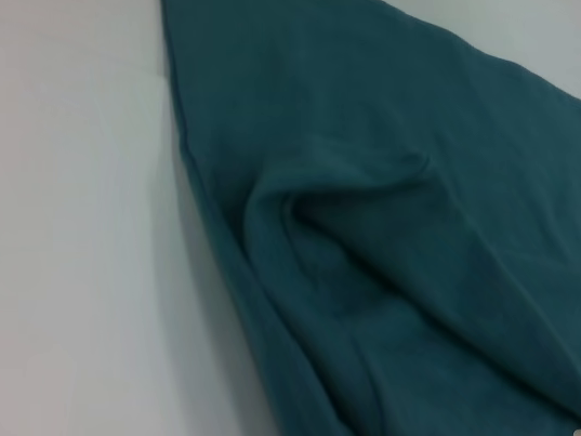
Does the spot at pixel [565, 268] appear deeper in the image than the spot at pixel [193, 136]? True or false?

True.

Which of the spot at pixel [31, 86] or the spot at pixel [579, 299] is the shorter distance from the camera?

Pretty sure it's the spot at pixel [31, 86].

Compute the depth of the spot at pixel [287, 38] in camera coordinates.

38.7 centimeters from the camera.

